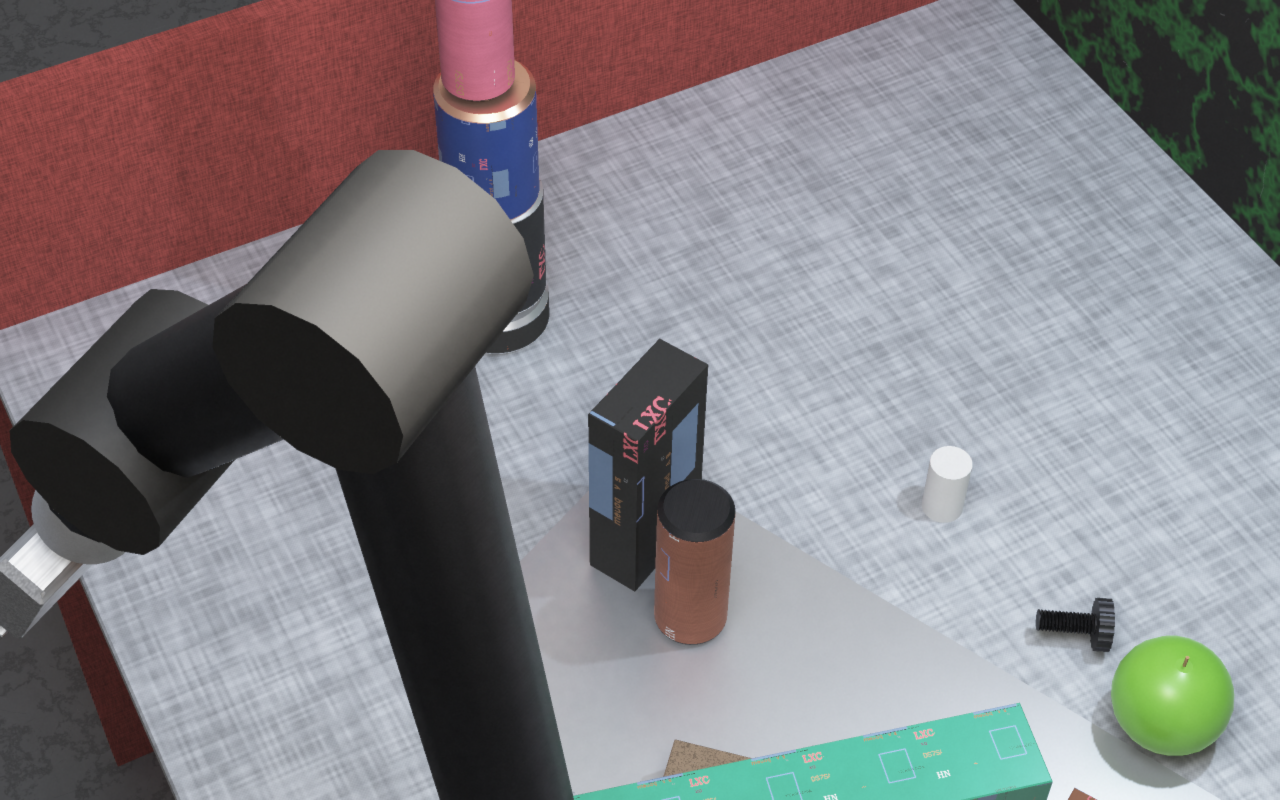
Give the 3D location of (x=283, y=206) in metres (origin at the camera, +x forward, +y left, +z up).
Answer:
(1.719, 0.298, 0.162)

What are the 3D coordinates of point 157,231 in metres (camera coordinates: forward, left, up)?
(1.670, 0.392, 0.137)

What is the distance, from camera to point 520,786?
2.858ft

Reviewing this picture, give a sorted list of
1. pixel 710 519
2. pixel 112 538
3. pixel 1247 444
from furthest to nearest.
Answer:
pixel 1247 444, pixel 710 519, pixel 112 538

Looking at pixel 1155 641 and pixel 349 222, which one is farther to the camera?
pixel 1155 641

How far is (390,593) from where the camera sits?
0.78 meters

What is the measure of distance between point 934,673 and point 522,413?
1.261 ft

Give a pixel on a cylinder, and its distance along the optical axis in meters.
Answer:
(946, 484), 1.514 meters

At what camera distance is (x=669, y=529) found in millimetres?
1381

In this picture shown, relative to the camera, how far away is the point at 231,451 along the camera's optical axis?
786 millimetres

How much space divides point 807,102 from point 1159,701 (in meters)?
0.70

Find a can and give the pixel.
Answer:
(493, 141)

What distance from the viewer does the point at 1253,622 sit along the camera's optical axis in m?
1.50

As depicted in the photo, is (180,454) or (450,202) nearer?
(450,202)

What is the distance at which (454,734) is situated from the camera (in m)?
0.84

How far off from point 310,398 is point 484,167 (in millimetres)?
829

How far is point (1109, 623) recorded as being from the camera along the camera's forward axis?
57.13 inches

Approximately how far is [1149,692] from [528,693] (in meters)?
0.67

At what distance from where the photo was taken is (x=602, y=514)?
1460mm
